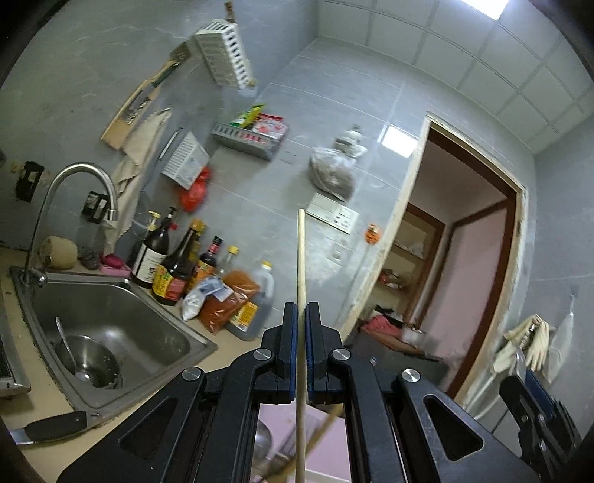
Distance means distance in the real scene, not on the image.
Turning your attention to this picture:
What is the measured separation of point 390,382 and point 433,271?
2207 millimetres

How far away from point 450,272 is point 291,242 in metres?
1.565

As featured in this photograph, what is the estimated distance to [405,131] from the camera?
0.827 m

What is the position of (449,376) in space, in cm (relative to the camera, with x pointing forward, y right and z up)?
(99.1, 91.4, -76.2)

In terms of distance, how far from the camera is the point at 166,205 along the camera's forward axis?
70.9 cm

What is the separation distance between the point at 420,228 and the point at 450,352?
4.470 ft

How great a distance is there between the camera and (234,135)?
2.394 ft

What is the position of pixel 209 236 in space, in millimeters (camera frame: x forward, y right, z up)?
(796, -327, 53)

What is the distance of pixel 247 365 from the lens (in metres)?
0.069

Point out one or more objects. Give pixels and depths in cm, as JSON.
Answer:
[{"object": "sink", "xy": [111, 334], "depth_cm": 43.8}]

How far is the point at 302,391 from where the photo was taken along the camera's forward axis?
0.316 feet

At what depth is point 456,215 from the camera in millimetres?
1828

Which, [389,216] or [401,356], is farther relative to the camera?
[401,356]

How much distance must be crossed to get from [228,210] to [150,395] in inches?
26.90

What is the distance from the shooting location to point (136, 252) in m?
0.629

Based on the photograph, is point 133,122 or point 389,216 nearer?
point 133,122

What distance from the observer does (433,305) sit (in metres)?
1.670

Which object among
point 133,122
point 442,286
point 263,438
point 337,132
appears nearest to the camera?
point 263,438
